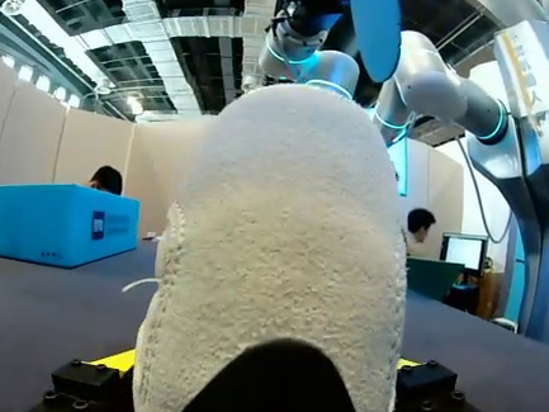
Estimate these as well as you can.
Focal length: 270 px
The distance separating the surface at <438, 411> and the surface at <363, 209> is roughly six centimetres.
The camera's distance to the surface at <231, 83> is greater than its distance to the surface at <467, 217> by two hundred eighty-seven centimetres.
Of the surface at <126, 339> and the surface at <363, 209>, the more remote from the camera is the surface at <126, 339>.
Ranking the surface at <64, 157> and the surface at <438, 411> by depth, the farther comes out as the surface at <64, 157>.
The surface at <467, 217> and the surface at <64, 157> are four hundred thirty-two centimetres apart.
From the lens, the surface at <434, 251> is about two hundred thirty-three centimetres away.
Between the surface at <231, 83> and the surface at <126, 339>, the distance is six hundred six centimetres.
